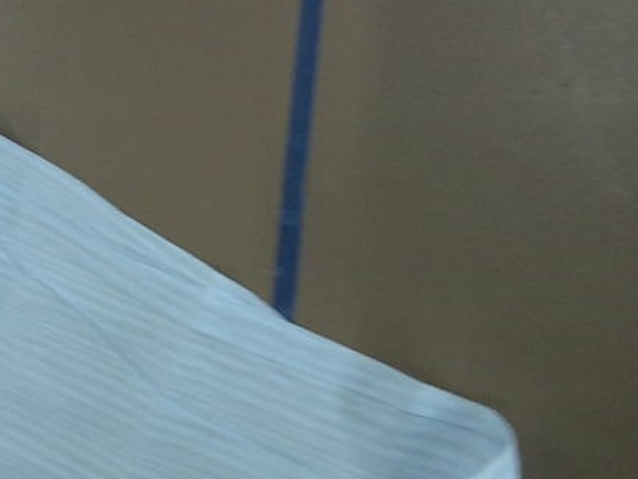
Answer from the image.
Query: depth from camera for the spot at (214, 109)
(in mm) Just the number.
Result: 303
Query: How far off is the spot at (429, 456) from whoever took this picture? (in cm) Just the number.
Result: 25.8
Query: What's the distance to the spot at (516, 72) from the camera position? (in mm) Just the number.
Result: 271
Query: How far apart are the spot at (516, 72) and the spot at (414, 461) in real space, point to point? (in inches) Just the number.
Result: 5.8
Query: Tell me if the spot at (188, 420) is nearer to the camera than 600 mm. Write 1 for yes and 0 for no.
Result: 1
